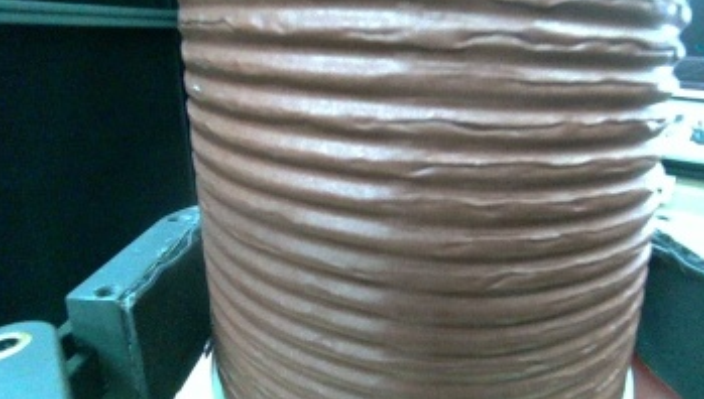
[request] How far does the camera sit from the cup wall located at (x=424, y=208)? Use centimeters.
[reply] 4.9 centimeters.
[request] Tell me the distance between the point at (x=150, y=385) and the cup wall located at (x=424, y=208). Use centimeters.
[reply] 5.1 centimeters.
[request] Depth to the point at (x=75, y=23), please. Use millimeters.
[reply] 876 millimeters.
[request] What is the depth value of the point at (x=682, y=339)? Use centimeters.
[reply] 7.0 centimeters.
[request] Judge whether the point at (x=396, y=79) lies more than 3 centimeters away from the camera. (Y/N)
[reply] Y.
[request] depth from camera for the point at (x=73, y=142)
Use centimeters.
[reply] 92.3 centimeters.
